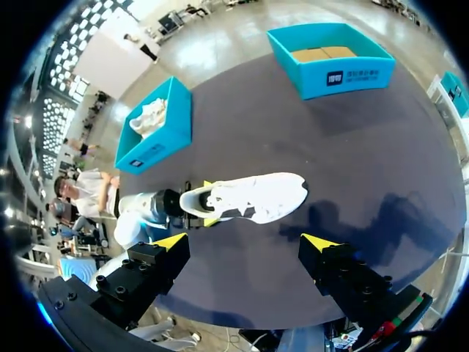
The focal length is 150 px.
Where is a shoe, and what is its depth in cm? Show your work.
Location: (253, 200)
Edge pixels: (241, 178), (247, 219)
Size in the image = √((247 - 241)² + (219 - 178)²) = 41 px
Physical size ≈ 9.3 cm
Depth = focal length × physical size / size in the image = 150 × 9.3 / 41 = 34.0 cm
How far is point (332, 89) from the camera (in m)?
0.353
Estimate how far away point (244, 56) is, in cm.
174.9
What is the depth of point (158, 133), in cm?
41.7
